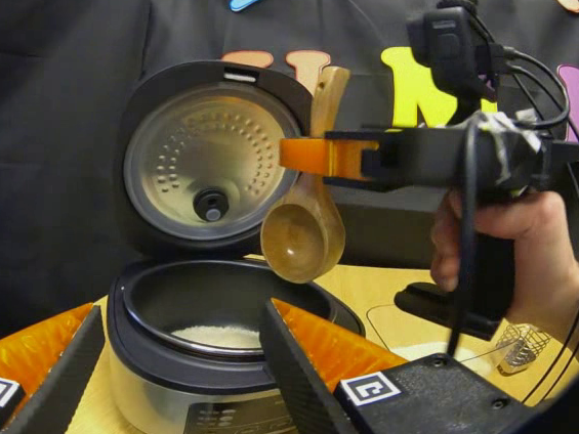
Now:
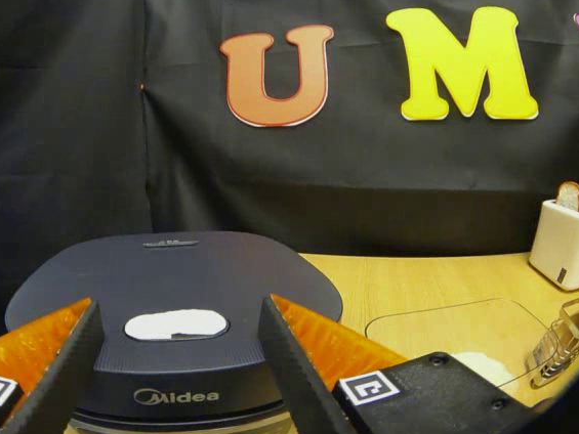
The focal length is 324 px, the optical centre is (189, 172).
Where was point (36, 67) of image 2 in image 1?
[39, 57]
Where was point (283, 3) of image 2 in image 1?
[286, 25]
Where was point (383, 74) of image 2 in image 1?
[371, 104]
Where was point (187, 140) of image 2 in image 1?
hidden
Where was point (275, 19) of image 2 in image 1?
[276, 40]
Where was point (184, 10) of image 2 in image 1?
[189, 19]
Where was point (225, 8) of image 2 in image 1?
[230, 23]
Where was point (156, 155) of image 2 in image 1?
hidden
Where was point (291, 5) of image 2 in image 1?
[294, 28]
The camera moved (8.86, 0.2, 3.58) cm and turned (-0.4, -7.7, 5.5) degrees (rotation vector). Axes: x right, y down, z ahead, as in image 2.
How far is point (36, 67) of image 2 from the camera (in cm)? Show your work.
Same point in image 1: (39, 57)
Lens distortion: too large to triangulate
Depth ≈ 81.2 cm
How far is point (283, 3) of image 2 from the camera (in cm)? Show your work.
Same point in image 1: (286, 25)
Lens distortion: too large to triangulate
Depth ≈ 72.6 cm
